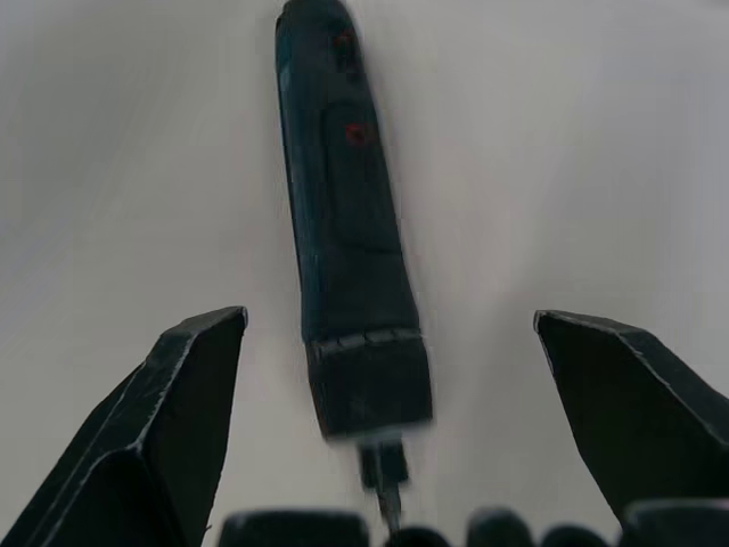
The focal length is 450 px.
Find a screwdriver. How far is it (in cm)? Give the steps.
Position in the image: (360, 324)
Endpoints: (298, 272), (402, 257)
Apparent size = √((402 − 298)² + (272 − 257)²) = 105 px
Physical size ≈ 3.4 cm
Distance from the camera = focal length × physical size ÷ apparent size = 450 × 3.4 ÷ 105 = 14.6 cm
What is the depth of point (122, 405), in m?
0.062
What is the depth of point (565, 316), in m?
0.093
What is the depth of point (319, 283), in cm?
13.9
